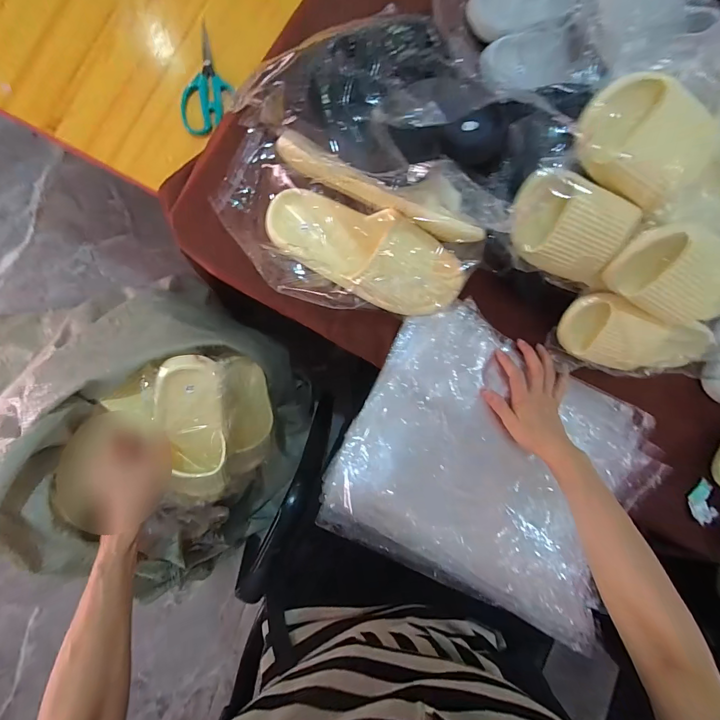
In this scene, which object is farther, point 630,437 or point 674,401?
point 674,401

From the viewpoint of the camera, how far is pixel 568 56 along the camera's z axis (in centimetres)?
52.3

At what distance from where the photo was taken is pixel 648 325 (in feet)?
1.49

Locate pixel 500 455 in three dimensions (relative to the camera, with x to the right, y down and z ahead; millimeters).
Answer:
(202, 138, 521)

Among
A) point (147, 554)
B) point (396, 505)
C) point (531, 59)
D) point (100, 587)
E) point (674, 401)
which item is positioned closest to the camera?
point (100, 587)

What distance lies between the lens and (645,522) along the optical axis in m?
0.66

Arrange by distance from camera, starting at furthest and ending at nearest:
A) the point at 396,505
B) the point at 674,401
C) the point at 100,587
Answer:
the point at 674,401
the point at 396,505
the point at 100,587

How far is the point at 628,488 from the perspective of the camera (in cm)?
49.8

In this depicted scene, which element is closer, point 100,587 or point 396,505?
point 100,587

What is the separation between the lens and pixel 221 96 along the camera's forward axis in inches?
20.76

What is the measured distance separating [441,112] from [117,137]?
1.509 feet

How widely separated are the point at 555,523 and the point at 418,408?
25.9 cm

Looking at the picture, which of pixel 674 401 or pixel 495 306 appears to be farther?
pixel 674 401

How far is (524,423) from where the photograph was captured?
50.7 centimetres

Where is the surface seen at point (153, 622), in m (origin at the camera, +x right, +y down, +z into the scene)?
(-0.571, 0.727, 1.002)

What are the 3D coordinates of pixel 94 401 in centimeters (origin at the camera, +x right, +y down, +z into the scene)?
(-34.1, 5.4, 46.5)

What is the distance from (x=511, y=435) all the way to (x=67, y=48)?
2.750 feet

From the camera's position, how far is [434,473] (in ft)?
1.62

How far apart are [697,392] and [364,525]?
0.60m

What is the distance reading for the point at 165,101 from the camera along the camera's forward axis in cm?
51.8

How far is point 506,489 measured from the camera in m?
0.51

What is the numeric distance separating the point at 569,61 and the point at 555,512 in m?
0.65

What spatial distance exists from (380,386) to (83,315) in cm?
56.7
